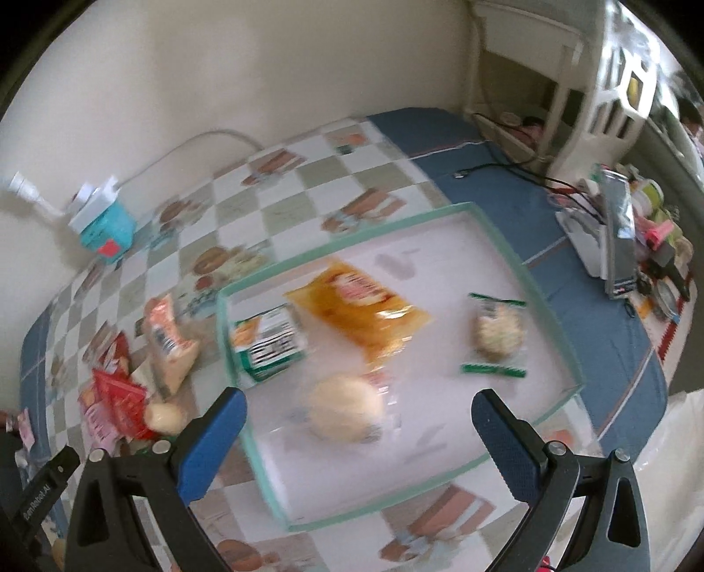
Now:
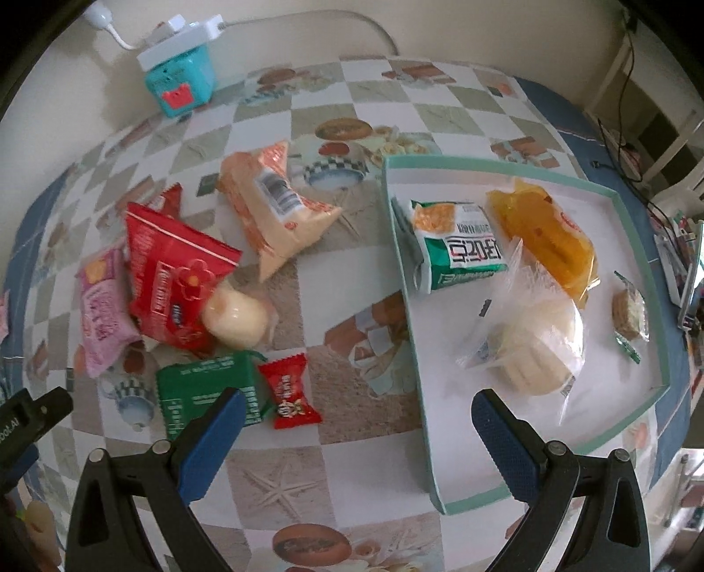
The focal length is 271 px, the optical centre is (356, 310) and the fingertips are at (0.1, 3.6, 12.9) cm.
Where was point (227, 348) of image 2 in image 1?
[163, 435]
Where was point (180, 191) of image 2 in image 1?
[124, 336]
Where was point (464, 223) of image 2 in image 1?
[267, 329]
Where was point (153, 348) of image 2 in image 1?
[131, 440]
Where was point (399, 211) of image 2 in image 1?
[227, 333]
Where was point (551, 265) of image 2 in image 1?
[349, 333]
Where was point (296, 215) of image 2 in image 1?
[173, 354]
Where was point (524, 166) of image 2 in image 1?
[346, 236]
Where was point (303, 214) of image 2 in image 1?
[176, 352]
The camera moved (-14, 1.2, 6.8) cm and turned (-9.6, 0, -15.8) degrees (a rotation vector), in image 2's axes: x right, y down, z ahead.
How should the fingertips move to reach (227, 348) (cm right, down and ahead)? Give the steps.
Same point in image 1: (163, 435)
Lens distortion: too large to triangulate
Depth by eye ≈ 15.1 cm
Right of the camera ≈ -7.9 cm
Down from the camera ≈ 2.4 cm
Offset = (right, down, depth) − fingertips = (-7.9, 2.4, 15.1) − (0.1, 3.6, 12.9) = (-8.0, -1.2, 2.2) cm
If I closed now, would that point be between the fingertips? no
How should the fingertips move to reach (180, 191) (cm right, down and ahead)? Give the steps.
Same point in image 1: (124, 336)
Lens distortion: too large to triangulate
Depth by eye ≈ 18.3 cm
Right of the camera ≈ -15.4 cm
Down from the camera ≈ -10.4 cm
Offset = (right, down, depth) − fingertips = (-15.4, -10.4, 18.3) − (0.1, 3.6, 12.9) = (-15.5, -14.0, 5.4) cm
If I closed now, would that point be between the fingertips? no
